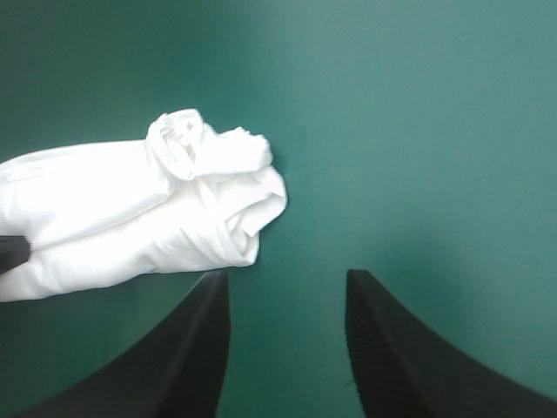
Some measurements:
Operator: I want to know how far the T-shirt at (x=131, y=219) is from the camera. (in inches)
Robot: About 14.7 in.
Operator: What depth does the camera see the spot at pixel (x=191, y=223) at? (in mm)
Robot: Approximately 327 mm.
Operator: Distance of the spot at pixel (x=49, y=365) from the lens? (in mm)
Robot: Roughly 388 mm.
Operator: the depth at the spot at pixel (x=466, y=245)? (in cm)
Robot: Somewhere near 29.0 cm.
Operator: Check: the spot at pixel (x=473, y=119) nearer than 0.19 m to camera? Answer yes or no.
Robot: no
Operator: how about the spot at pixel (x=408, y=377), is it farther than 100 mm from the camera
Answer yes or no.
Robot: no
